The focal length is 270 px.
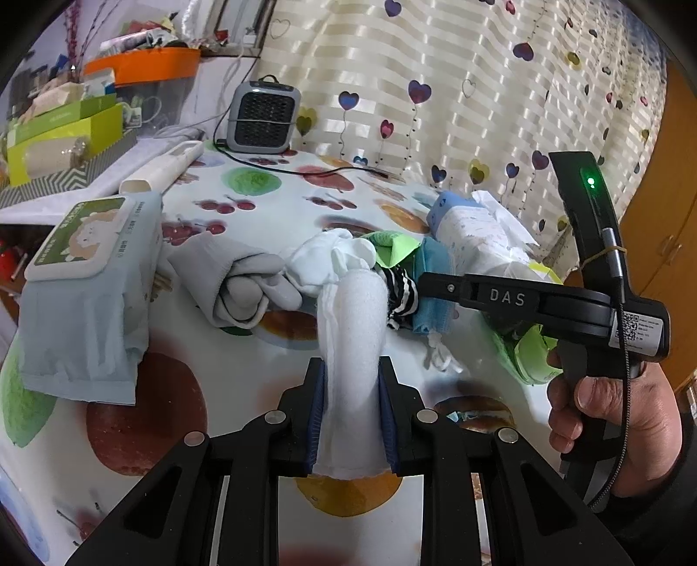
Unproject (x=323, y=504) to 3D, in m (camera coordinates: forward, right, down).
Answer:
(0.108, -0.013, 0.108)

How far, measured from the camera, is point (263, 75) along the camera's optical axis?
1.302 ft

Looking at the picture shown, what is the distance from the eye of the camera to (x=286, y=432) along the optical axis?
74mm

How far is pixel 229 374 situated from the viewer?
14.5cm

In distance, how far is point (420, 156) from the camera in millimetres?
637

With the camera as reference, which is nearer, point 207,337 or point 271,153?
point 207,337

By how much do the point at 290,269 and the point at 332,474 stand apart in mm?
129

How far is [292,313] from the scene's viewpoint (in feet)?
0.631

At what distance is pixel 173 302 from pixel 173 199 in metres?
0.162

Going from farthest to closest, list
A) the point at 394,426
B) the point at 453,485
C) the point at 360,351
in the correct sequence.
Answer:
the point at 360,351 → the point at 394,426 → the point at 453,485

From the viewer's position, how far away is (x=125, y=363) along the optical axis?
90mm

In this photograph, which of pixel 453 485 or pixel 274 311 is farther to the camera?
pixel 274 311

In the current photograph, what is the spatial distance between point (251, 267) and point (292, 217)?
14.9 centimetres

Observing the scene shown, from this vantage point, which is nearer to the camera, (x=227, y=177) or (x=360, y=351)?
(x=360, y=351)

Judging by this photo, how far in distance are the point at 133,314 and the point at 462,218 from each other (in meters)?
0.324

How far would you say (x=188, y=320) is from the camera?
6.28 inches

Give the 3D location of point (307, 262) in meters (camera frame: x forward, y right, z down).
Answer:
(0.178, -0.027, -0.023)

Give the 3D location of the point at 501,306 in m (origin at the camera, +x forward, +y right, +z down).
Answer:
(0.113, 0.073, 0.005)

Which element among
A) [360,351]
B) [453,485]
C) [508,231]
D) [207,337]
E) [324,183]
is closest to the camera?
[453,485]

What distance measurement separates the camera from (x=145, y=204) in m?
0.146

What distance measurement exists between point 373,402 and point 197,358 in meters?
0.112

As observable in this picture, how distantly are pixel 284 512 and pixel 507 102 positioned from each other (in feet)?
2.857

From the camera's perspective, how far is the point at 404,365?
0.189 metres
